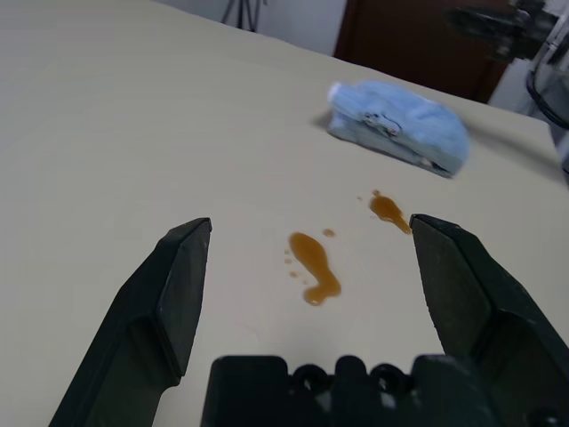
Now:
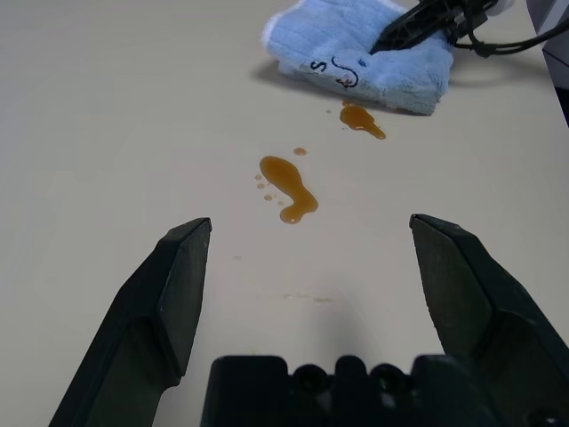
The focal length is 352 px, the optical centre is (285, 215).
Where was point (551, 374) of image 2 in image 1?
on the gripper
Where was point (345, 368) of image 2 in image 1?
on the gripper
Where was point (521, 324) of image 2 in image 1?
on the gripper
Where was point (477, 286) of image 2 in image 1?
on the gripper
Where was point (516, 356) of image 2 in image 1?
on the gripper
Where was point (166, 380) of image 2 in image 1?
on the gripper
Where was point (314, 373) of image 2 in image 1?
on the gripper
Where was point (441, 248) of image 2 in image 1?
on the gripper
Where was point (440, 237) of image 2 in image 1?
on the gripper
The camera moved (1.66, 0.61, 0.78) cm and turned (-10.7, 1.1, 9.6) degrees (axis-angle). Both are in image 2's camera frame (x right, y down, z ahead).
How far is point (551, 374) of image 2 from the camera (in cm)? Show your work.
Match in image 1: it moves with the camera, so can't triangulate
Estimated depth ≈ 6.6 cm
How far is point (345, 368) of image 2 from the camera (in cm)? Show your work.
Match in image 1: it moves with the camera, so can't triangulate
Estimated depth ≈ 6.2 cm
